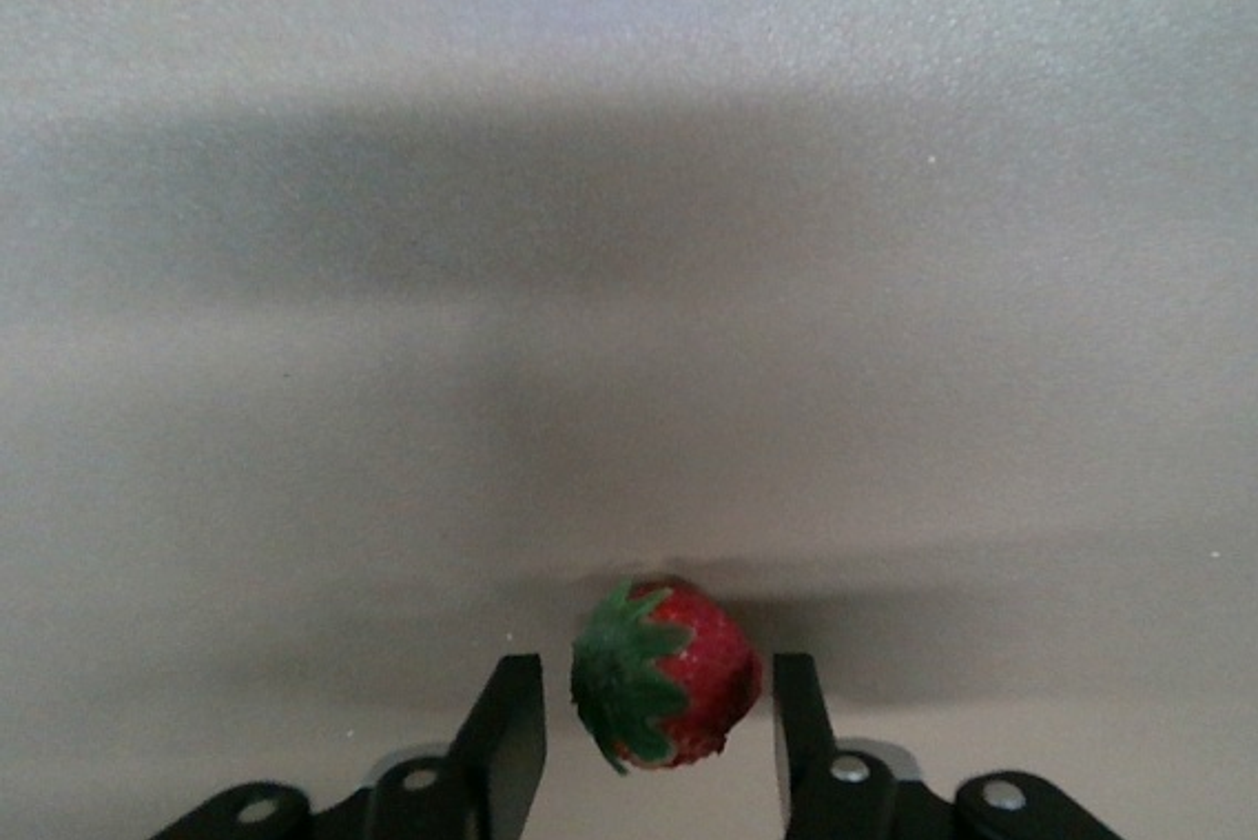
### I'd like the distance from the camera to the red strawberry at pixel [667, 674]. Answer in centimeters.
Maybe 14.8 cm.

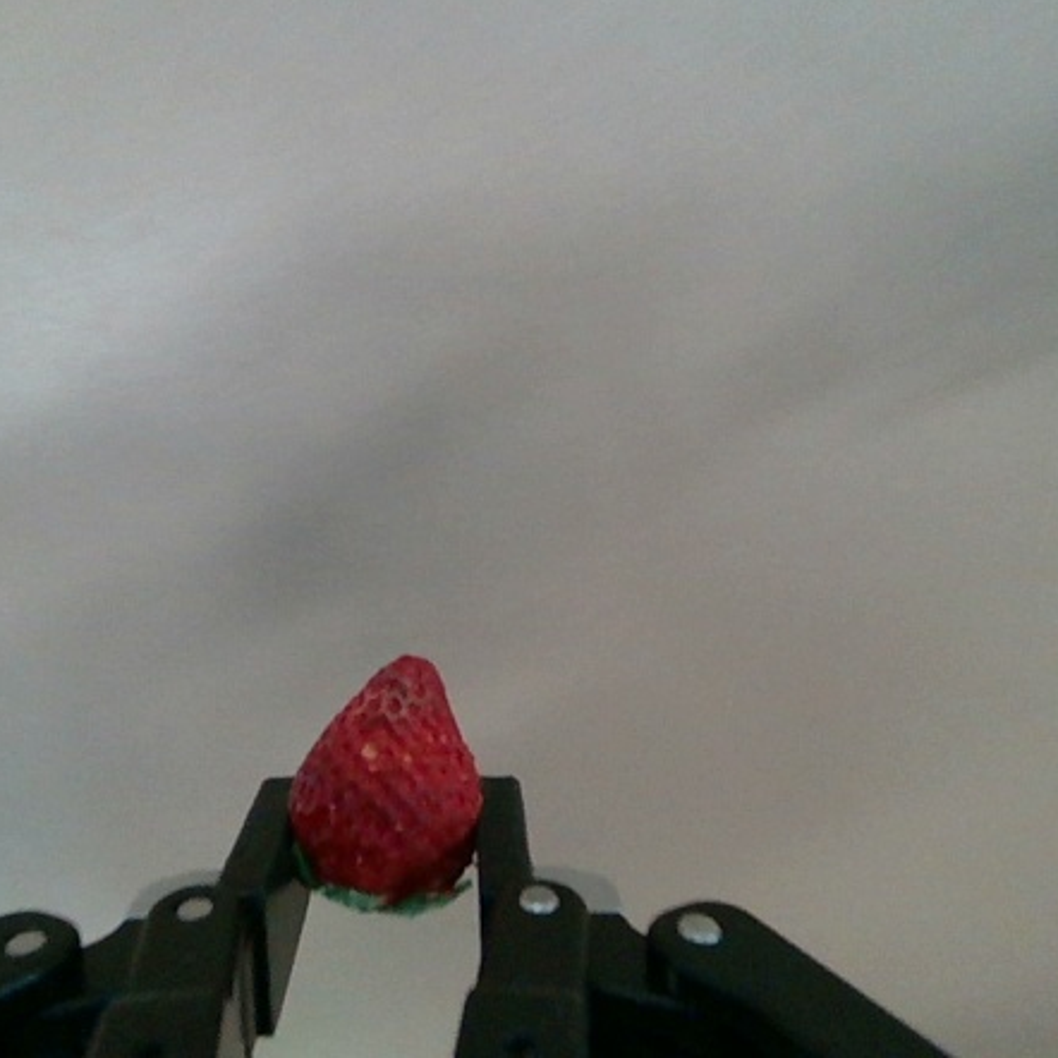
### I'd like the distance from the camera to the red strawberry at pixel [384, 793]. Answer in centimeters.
Maybe 14.1 cm.

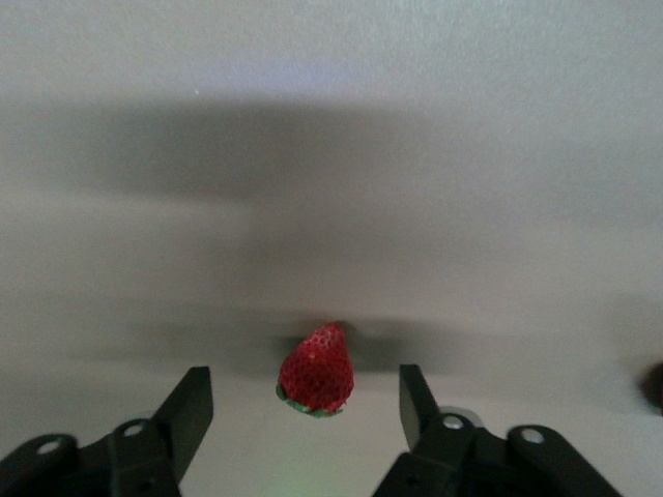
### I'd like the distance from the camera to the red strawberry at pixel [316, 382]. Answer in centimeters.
Maybe 15.4 cm.

